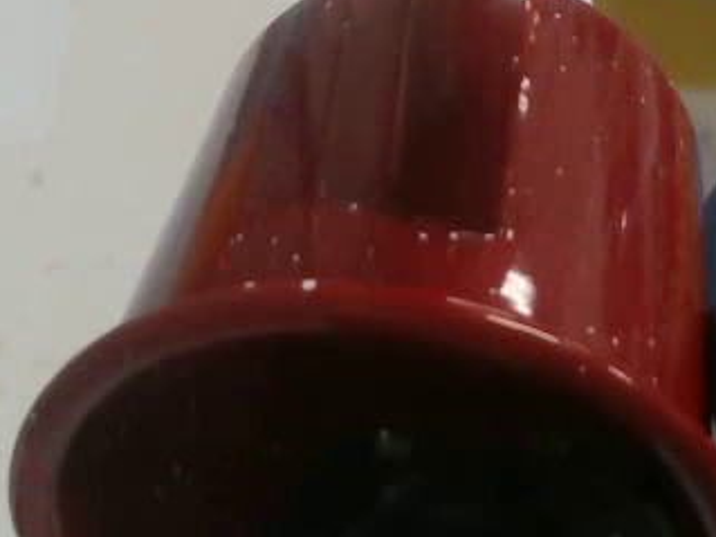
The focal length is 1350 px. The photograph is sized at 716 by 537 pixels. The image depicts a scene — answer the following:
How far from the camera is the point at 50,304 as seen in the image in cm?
51.5

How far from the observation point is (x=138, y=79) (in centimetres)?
56.5

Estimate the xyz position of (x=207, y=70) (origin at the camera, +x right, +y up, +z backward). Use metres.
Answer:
(-0.063, 0.083, -0.570)

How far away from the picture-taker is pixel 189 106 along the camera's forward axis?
56.1cm

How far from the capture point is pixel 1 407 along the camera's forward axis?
19.51 inches

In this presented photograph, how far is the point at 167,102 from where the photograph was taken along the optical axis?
561 mm

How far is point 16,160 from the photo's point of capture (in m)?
0.541

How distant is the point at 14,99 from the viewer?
21.78 inches

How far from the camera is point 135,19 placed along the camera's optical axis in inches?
22.78

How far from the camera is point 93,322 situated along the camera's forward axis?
1.685ft
